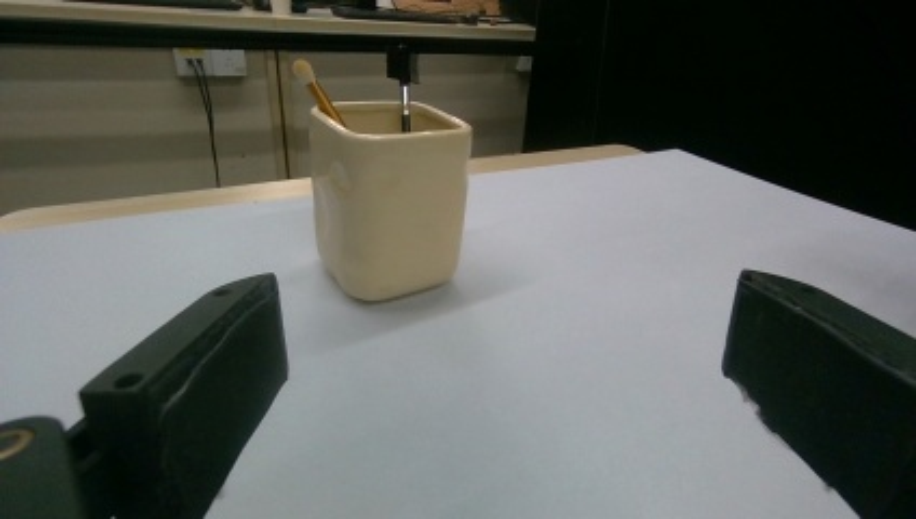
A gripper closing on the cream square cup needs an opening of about 10 centimeters.
